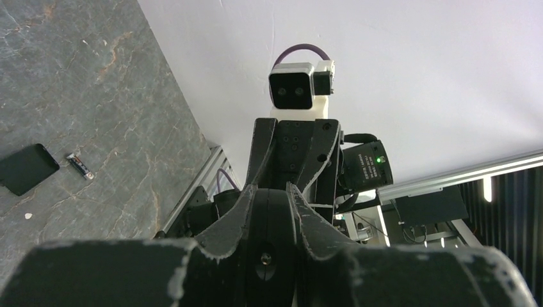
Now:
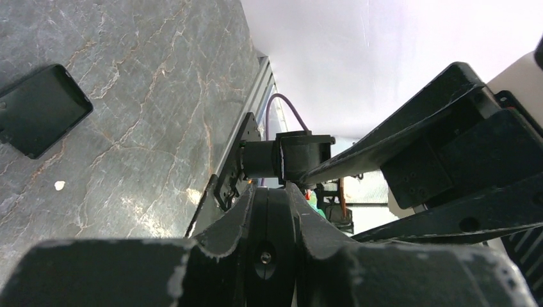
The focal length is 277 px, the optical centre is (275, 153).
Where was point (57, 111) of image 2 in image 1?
[34, 171]
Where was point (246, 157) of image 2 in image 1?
[192, 218]
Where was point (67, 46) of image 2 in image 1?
[47, 136]
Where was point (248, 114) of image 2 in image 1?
[198, 187]
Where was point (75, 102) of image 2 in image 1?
[48, 165]
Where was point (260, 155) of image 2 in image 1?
[203, 215]
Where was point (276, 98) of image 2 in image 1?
[232, 178]
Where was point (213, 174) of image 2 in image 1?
[160, 231]
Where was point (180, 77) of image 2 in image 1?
[130, 157]
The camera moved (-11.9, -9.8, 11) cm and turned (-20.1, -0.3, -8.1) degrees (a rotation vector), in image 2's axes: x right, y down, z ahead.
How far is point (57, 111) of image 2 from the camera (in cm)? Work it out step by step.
Match in image 1: (34, 171)
Lens distortion: small
Corrected for the turn = (34, 171) rotated by (20.1, 0.3, 8.1) degrees = (28, 35)
Parallax in y = 35 - 111 = -76 px
Pixels from centre = 35 - 153 = -118 px
Depth = (focal length × move down - pixels from centre × move ahead) / parallax = (277 × (-9.8) - (-118) × 11) / (-76) = (-2714.6 - (-1298)) / (-76) = -1416.6 / (-76) = 18.6 cm
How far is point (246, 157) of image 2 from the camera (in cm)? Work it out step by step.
Match in image 1: (192, 218)
Lens distortion: small
Corrected for the turn = (192, 218) rotated by (20.1, 0.3, 8.1) degrees = (193, 108)
Parallax in x = 193 - 246 = -53 px
Pixels from centre = 193 - 275 = -82 px
Depth = (focal length × move right - pixels from centre × move ahead) / parallax = (277 × (-11.9) - (-82) × 11) / (-53) = (-3296.3 - (-902)) / (-53) = -2394.3 / (-53) = 45.2 cm
